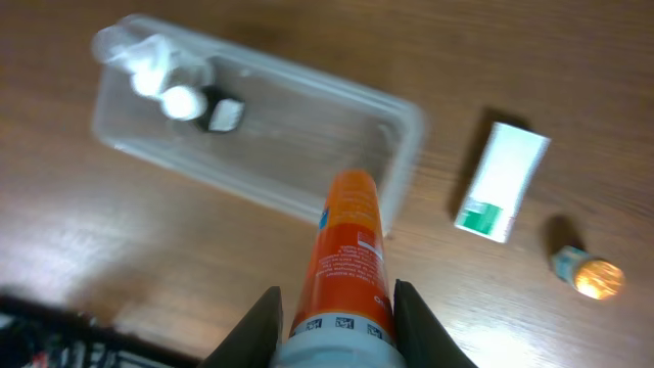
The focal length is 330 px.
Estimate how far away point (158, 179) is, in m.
0.446
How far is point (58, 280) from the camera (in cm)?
48.1
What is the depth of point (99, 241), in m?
0.466
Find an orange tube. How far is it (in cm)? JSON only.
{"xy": [343, 300], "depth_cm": 7.9}
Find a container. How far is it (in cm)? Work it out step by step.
Pixel: (321, 127)
Edge pixels: (234, 193), (278, 59)
Span in pixels = √((278 − 234)² + (193 − 59)²) = 141 px
Actual span ≈ 17.8 cm
Distance from the camera = focal length × actual span / span in pixels = 330 × 17.8 / 141 = 41.7 cm
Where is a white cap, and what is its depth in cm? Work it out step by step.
Pixel: (182, 98)
Edge pixels: (160, 103), (206, 103)
Span in pixels = 206 − 160 = 46 px
Actual span ≈ 4.1 cm
Distance from the camera = focal length × actual span / span in pixels = 330 × 4.1 / 46 = 29.4 cm
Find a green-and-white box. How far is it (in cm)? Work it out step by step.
Pixel: (516, 147)
Edge pixels: (480, 234), (522, 130)
Span in pixels = √((522 − 480)² + (234 − 130)²) = 112 px
Actual span ≈ 11.9 cm
Distance from the camera = focal length × actual span / span in pixels = 330 × 11.9 / 112 = 35.1 cm
